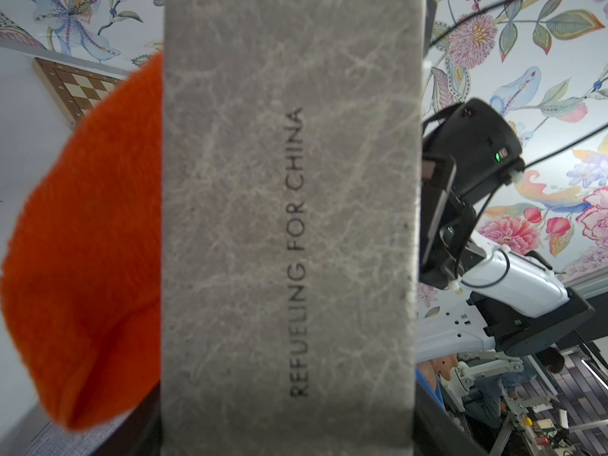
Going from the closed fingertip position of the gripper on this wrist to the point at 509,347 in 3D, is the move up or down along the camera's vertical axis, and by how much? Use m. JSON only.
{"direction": "down", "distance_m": 0.113}

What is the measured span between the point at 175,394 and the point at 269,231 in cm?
4.8

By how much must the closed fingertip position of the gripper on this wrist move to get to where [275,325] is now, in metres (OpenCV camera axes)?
(-0.002, -0.024, -0.028)

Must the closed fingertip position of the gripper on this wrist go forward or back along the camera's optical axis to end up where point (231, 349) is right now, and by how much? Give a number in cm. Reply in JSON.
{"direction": "back", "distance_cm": 2.8}

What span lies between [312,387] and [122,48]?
0.78m

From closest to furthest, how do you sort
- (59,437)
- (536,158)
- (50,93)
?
1. (59,437)
2. (50,93)
3. (536,158)

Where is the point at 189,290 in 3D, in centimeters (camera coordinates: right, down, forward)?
(-3.0, 1.5, 6.6)

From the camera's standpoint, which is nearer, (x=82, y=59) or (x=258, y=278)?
(x=258, y=278)

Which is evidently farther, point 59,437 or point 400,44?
point 59,437

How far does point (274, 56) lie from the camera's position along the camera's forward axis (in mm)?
62

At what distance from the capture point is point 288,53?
6.2 centimetres

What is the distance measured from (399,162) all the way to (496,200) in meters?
0.73

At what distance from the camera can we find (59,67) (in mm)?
401

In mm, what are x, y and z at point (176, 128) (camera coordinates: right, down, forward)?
(-32, -23, 62)

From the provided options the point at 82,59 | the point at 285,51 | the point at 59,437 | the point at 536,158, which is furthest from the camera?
the point at 536,158

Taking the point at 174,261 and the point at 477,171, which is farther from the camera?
the point at 477,171

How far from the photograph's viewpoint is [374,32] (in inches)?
2.45

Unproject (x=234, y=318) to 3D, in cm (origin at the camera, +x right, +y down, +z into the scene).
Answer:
(-1.9, 2.2, 6.7)

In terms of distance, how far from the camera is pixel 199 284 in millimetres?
66

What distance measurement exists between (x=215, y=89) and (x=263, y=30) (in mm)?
18

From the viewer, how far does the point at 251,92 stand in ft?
0.20

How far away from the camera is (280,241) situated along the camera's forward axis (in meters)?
0.07

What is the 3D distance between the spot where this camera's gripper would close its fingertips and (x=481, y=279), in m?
0.30

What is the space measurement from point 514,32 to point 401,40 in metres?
0.73

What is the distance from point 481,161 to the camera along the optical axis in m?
0.20

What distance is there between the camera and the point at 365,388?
0.07 metres

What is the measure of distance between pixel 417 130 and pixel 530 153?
73.8 centimetres
